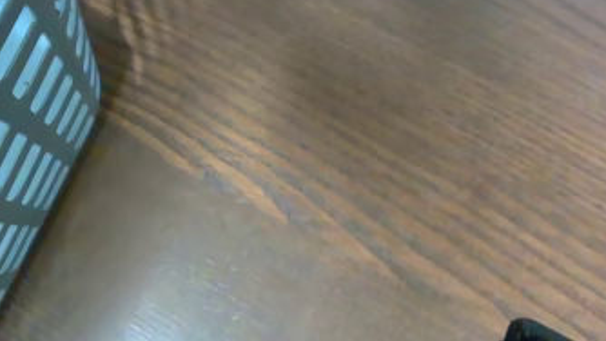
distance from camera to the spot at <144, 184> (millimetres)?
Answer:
363
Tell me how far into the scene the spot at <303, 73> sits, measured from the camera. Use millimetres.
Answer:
386
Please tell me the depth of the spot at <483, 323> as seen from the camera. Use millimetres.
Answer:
369
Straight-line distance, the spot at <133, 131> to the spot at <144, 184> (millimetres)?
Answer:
35
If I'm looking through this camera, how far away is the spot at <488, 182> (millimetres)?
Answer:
385
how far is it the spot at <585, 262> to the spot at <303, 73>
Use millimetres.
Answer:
202
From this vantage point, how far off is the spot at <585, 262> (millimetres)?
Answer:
381
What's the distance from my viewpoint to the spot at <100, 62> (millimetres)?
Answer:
375
